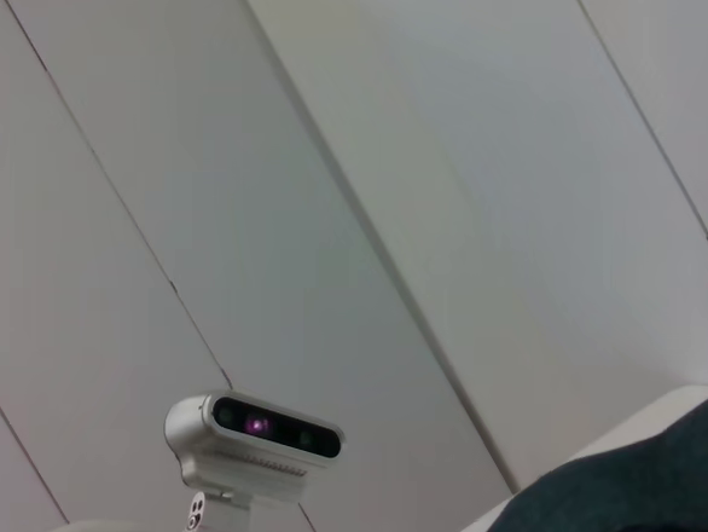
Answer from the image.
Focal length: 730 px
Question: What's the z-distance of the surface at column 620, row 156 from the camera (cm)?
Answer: 63.6cm

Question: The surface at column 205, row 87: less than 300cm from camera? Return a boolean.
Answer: true

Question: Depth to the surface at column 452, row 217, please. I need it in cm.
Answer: 101.7cm

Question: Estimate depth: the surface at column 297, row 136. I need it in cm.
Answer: 137.8cm

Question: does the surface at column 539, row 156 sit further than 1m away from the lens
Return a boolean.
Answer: false

